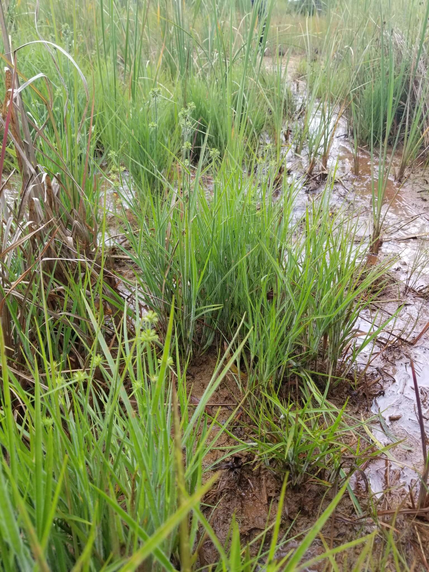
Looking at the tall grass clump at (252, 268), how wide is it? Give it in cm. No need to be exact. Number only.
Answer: 58
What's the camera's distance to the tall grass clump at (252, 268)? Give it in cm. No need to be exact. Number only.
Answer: 113
